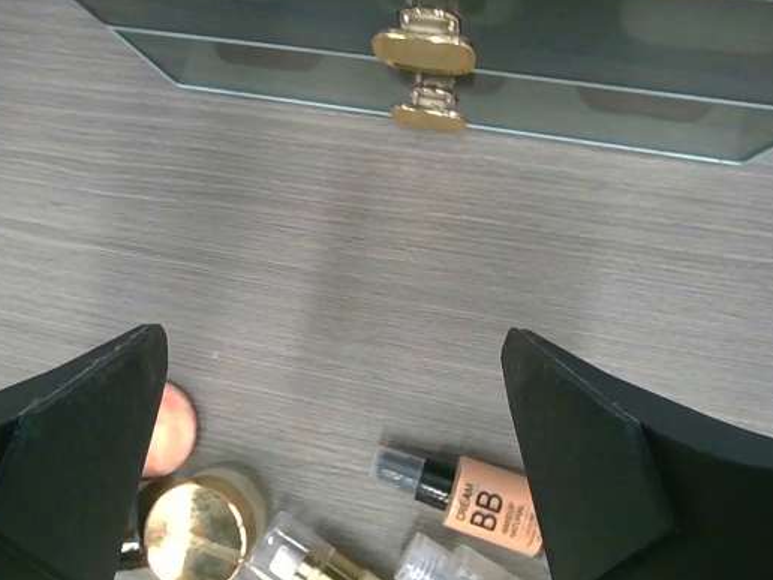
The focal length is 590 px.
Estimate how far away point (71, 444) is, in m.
0.099
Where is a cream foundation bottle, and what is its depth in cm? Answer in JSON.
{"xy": [484, 501], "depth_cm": 28.7}
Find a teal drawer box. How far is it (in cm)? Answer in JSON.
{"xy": [637, 32], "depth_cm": 19.8}
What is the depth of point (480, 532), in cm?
28.9
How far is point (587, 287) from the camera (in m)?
0.320
